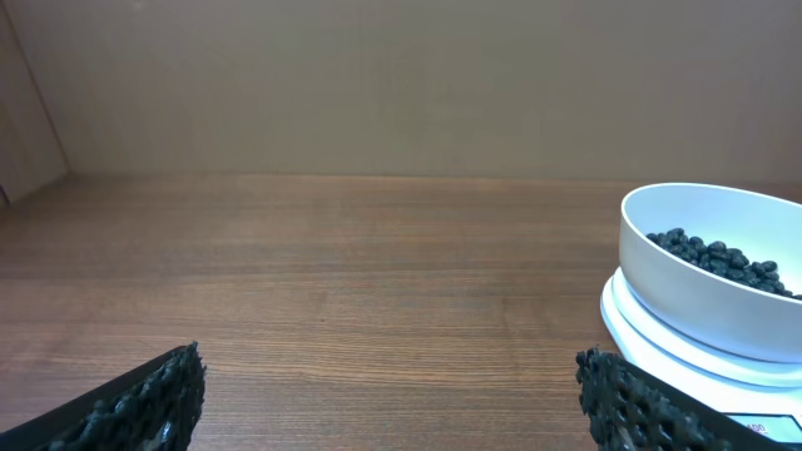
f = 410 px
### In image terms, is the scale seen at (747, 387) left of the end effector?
No

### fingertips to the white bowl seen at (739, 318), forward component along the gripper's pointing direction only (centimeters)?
About 12.0 centimeters

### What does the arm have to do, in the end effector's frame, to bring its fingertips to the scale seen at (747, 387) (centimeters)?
Right by 22.5 centimeters, down by 13.7 centimeters, forward by 11.9 centimeters

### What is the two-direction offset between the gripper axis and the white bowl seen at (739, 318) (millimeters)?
Right by 200 millimeters, down by 81 millimeters

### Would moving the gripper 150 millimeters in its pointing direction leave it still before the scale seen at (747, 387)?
No

